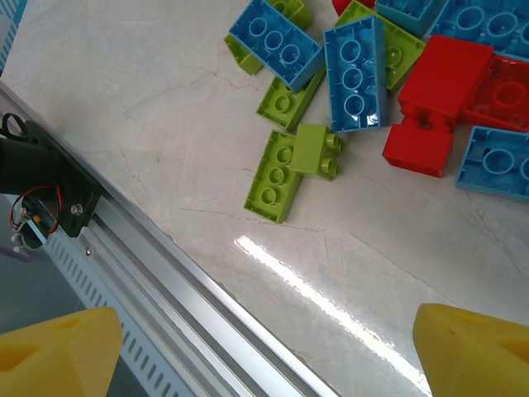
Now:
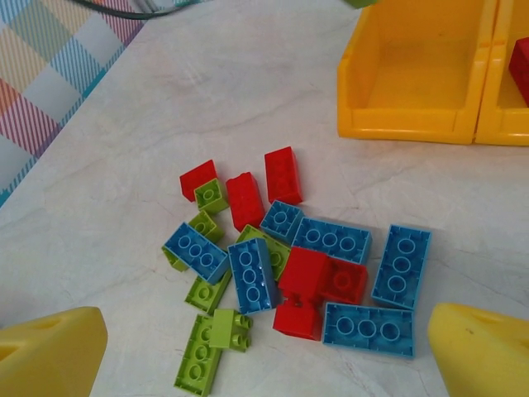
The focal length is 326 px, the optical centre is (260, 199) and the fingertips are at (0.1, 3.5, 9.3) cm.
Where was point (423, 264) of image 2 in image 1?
out of view
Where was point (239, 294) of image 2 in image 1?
[333, 105]
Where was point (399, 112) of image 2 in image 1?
out of view
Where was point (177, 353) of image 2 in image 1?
[246, 173]
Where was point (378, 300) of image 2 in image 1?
out of view
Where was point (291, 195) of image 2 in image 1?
out of view
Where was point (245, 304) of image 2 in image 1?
[340, 119]
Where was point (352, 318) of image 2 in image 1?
[514, 153]
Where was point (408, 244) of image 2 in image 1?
out of view
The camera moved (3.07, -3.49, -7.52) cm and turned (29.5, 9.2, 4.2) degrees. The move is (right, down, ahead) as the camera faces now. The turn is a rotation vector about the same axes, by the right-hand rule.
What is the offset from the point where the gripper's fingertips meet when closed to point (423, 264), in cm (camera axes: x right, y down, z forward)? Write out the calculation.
Same point in image 1: out of view, so can't triangulate
Estimated depth: about 24.4 cm
Right of the camera = (x - centre x) * depth / focal length = (423 - 260) * 24.4 / 326 = 12.2 cm
Down from the camera = (y - centre y) * depth / focal length = (264 - 199) * 24.4 / 326 = 4.9 cm
From the fingertips = (right, down, depth) - fingertips = (12.2, 4.9, 24.4) - (0.1, 3.5, 9.3) = (12.1, 1.4, 15.1) cm
Between the fingers? no
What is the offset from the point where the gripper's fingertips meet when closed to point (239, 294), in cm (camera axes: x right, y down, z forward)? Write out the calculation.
Same point in image 1: (333, 105)
Lens distortion: small
Corrected for the turn = (333, 105) rotated by (-29.5, -9.2, -4.2) degrees = (277, 274)
Shift in x = 277 - 239 = 38 px
Pixels from centre = 277 - 260 = 17 px
Depth = (focal length * move right - pixels from centre * move ahead) / shift = (326 * 3.07 - 17 * (-7.52)) / 38 = (1000.82 - (-127.84)) / 38 = 1128.66 / 38 = 29.7 cm
Right of the camera = (x - centre x) * depth / focal length = (239 - 260) * 29.7 / 326 = -1.9 cm
Down from the camera = (y - centre y) * depth / focal length = (294 - 199) * 29.7 / 326 = 8.7 cm
From the fingertips = (right, down, depth) - fingertips = (-1.9, 8.7, 29.7) - (0.1, 3.5, 9.3) = (-2.0, 5.2, 20.4) cm
Between the fingers? no
